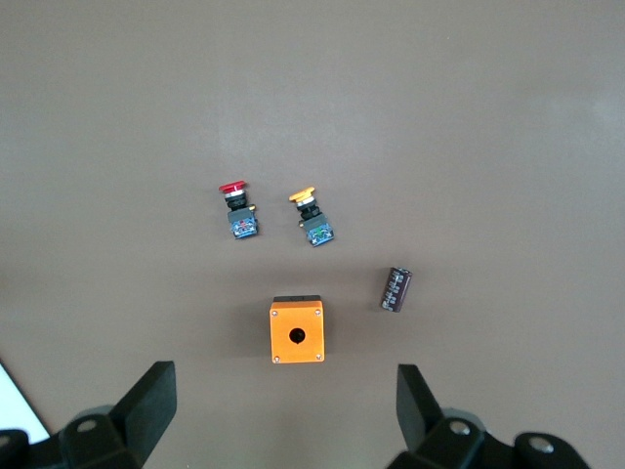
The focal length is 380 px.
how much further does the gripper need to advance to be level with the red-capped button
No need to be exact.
0.37 m
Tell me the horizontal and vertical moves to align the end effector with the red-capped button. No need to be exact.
0.09 m to the left and 0.09 m up
